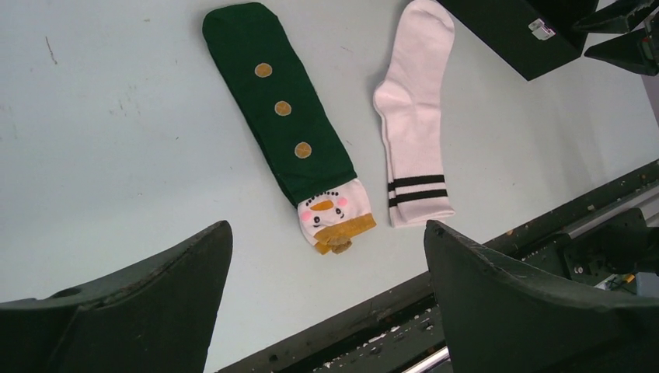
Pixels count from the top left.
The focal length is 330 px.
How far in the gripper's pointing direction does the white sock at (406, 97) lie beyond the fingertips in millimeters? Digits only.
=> 254
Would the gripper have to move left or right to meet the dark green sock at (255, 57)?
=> left
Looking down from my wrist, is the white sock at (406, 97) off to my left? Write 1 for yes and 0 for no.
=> 0
